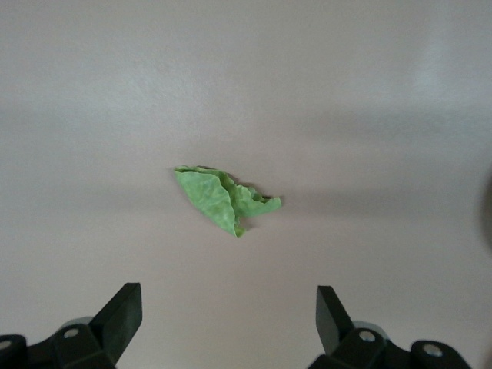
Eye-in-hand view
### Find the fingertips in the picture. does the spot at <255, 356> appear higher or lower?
lower

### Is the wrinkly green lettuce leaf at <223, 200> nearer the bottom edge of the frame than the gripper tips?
no

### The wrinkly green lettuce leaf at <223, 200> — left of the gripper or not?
yes

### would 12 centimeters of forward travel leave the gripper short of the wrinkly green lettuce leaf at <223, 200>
yes

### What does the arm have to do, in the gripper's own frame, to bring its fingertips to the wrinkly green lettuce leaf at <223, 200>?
2.0 centimeters to the left / 3.0 centimeters up / 19.8 centimeters forward

